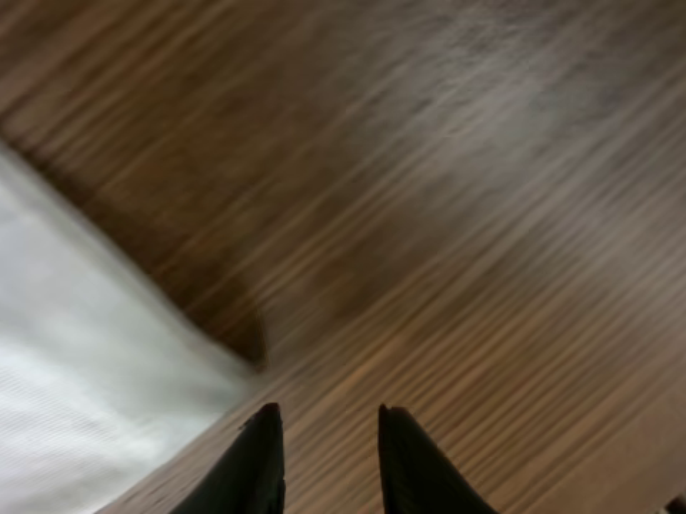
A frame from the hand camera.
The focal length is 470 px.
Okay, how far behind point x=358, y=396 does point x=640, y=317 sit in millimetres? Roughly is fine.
37 millimeters
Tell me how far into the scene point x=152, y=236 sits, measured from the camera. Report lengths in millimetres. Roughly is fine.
80 millimeters
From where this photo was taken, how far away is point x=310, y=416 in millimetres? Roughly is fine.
118 millimeters
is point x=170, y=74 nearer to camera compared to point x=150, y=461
yes
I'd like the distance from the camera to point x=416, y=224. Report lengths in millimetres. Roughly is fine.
101 millimeters
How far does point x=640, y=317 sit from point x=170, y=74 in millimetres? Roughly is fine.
163 millimeters
